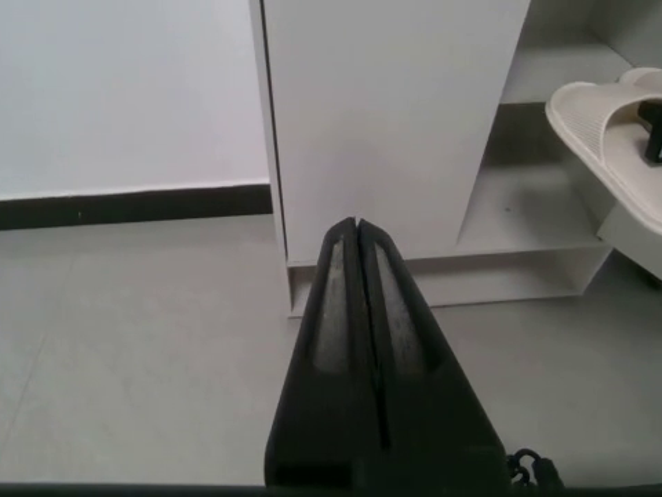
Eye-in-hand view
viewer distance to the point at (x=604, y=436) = 0.569 m
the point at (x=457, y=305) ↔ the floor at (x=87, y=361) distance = 0.541 m
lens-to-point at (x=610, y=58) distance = 0.551 m
